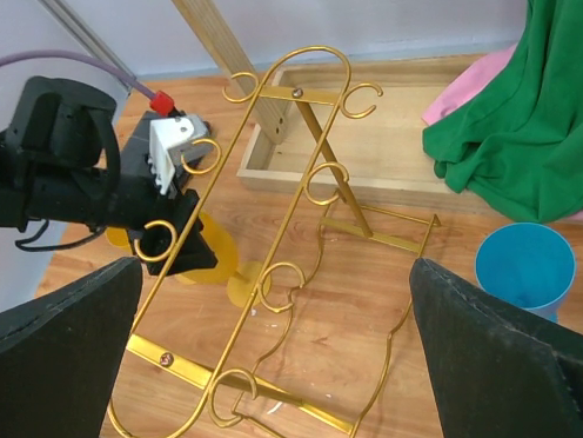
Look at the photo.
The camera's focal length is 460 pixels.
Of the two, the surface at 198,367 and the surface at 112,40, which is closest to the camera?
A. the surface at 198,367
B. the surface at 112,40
A
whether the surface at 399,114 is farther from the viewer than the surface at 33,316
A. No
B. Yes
B
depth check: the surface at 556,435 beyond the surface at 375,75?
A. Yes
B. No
B
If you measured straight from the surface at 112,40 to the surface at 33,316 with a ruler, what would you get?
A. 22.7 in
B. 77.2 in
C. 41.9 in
C
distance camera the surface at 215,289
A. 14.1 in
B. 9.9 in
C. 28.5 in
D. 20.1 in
C
